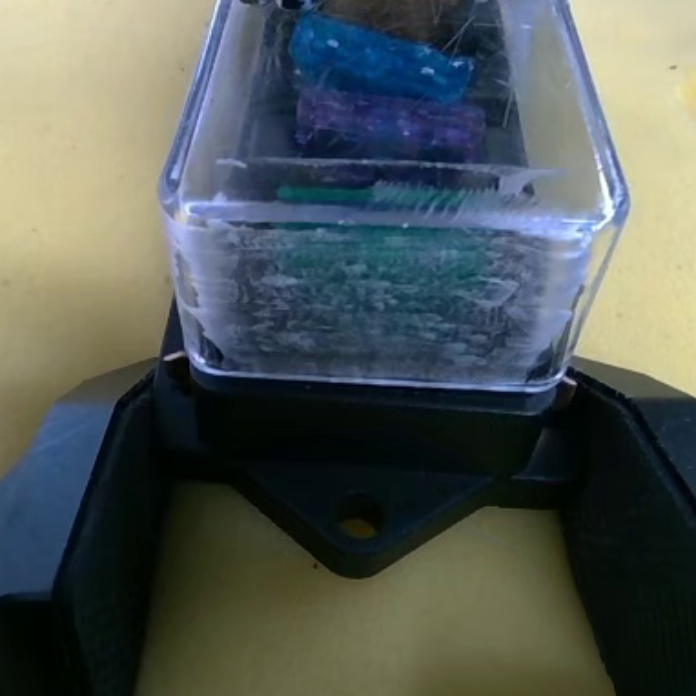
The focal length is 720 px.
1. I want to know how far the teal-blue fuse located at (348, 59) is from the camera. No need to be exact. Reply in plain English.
In camera coordinates, the teal-blue fuse located at (348, 59) has a depth of 3 inches.
